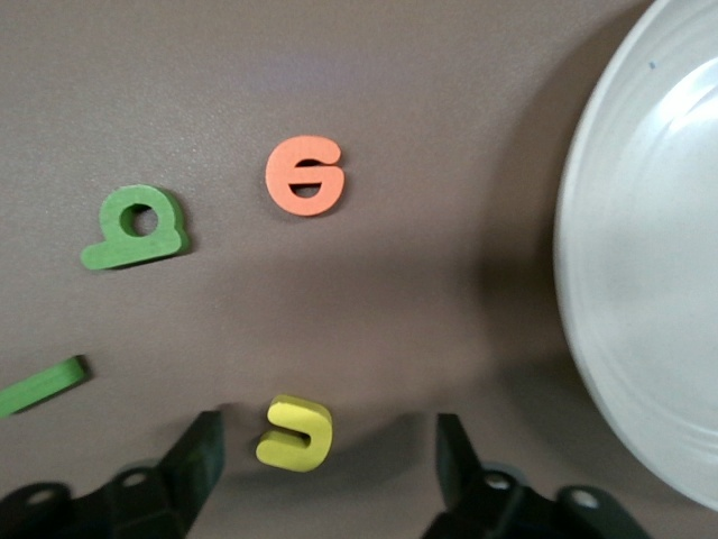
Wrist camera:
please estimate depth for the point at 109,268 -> ~14.6 cm
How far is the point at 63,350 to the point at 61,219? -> ~4.5 cm
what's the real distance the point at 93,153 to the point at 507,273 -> ~14.7 cm
